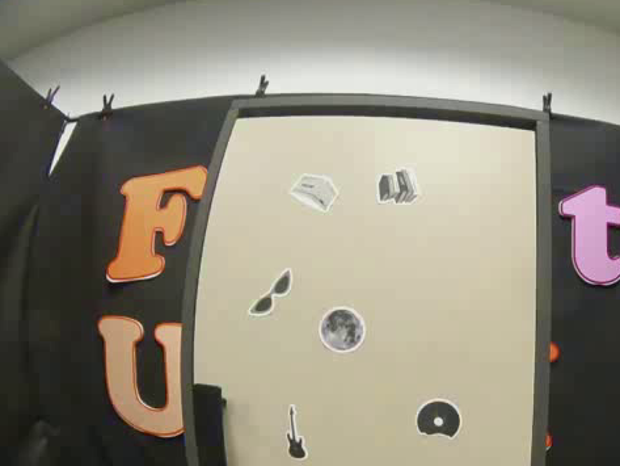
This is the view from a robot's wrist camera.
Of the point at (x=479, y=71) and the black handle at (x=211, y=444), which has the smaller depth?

The black handle at (x=211, y=444) is closest.

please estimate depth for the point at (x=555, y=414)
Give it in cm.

Maybe 75.1 centimeters.

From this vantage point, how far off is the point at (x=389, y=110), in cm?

The camera is 47.0 centimeters from the point at (x=389, y=110).

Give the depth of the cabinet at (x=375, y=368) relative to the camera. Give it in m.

Somewhere near 0.370 meters.

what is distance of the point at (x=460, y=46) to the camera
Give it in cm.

164.9 centimeters.

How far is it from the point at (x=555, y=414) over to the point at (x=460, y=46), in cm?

It comes to 170.0 centimeters.

